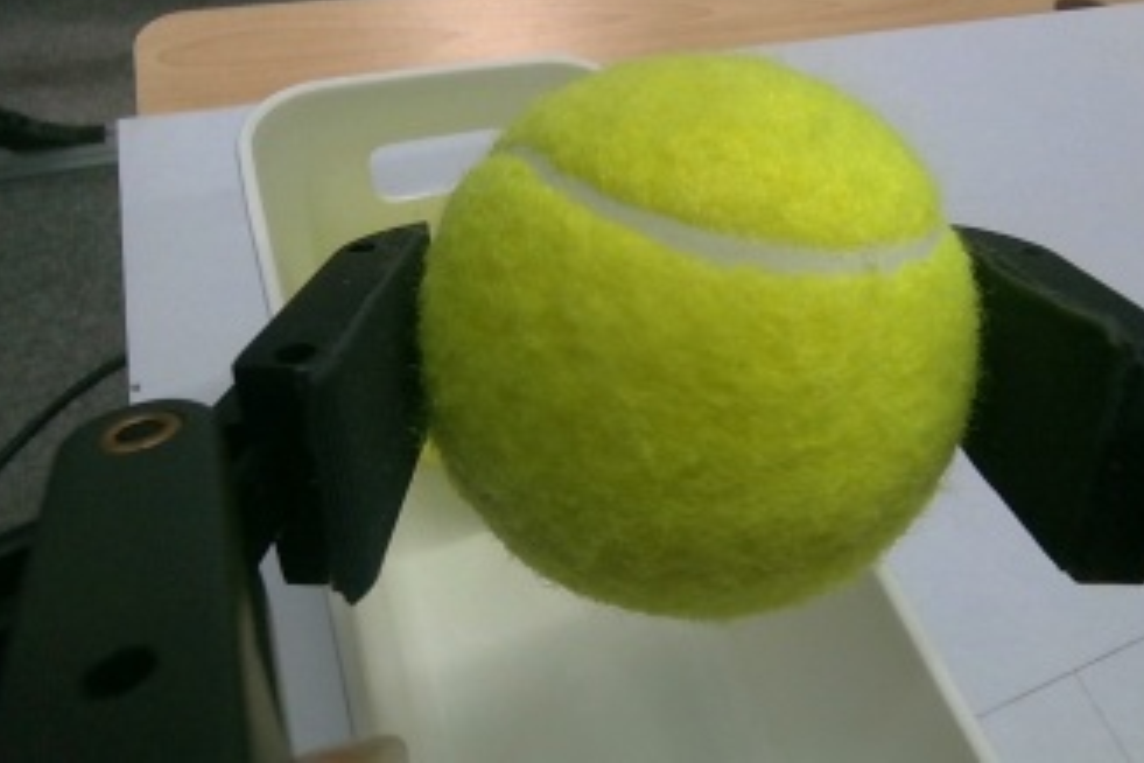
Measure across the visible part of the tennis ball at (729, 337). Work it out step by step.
True span ≈ 6.7 cm
Edge pixels: (421, 337), (974, 337)
Span in pixels = 974 − 421 = 553 px
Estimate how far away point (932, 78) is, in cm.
39.2
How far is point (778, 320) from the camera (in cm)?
7.5
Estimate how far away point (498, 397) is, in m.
0.09
